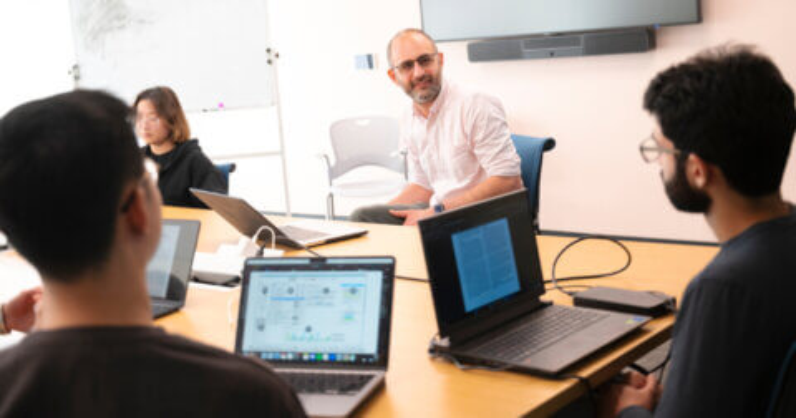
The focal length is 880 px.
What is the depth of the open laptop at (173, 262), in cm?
228.5
